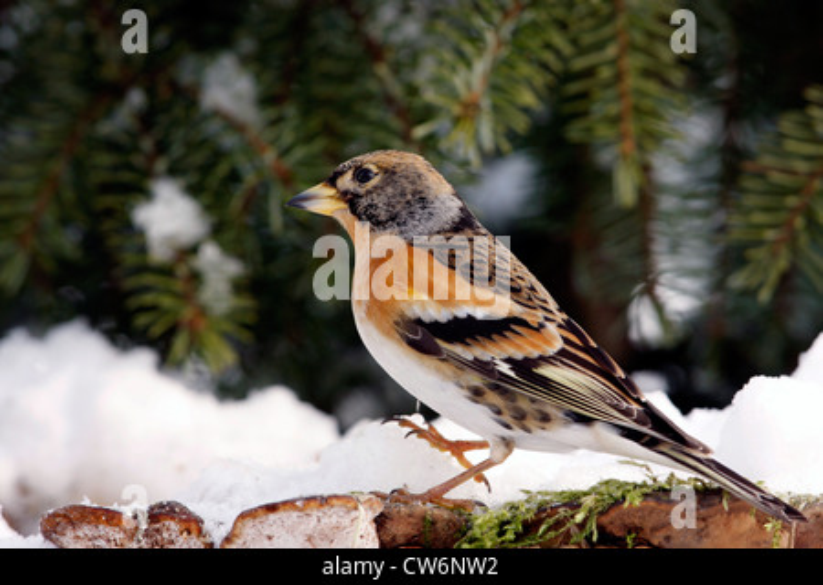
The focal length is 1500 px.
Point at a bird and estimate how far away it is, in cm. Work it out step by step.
Location: (489, 333)
Edges: (313, 187), (803, 520)
Size in the image = √((803 - 313)² + (520 - 187)²) = 592 px
True size ≈ 14.7 cm
Depth = focal length × true size / size in the image = 1500 × 14.7 / 592 = 37.2 cm
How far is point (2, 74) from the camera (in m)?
0.46
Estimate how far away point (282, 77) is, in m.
0.43
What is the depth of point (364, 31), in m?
0.43
